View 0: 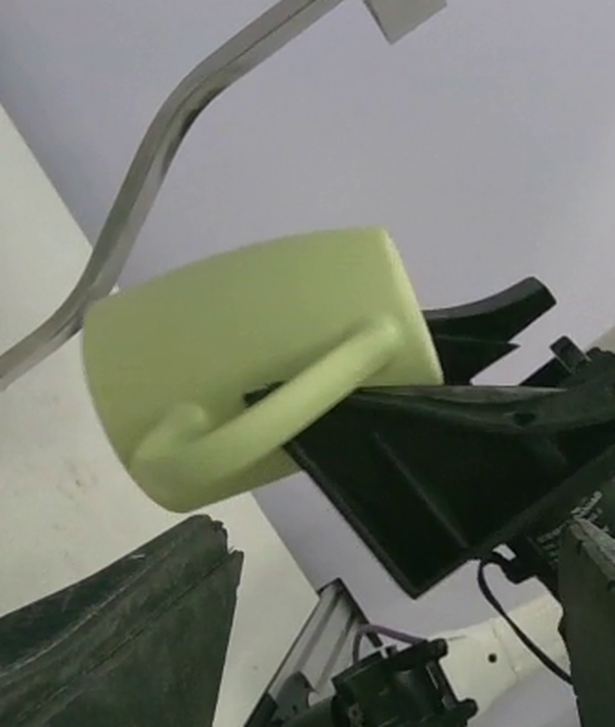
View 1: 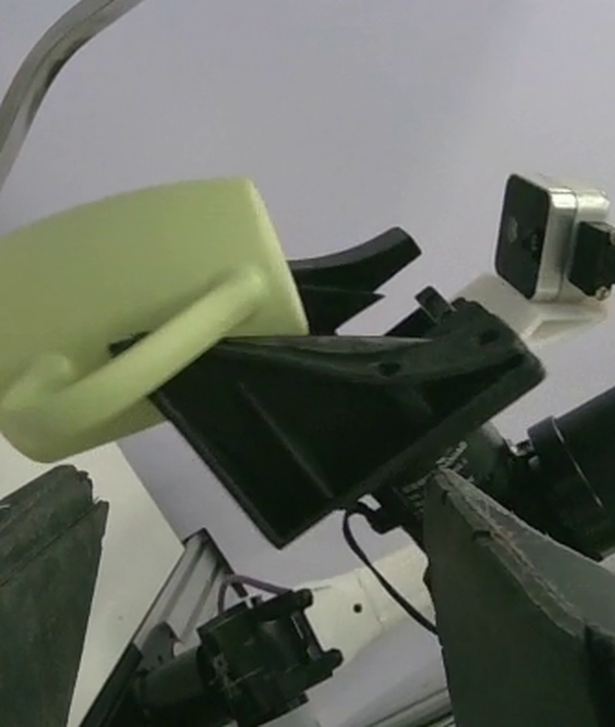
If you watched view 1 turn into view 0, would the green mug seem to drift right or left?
Right
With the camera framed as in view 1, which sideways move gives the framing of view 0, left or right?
Left
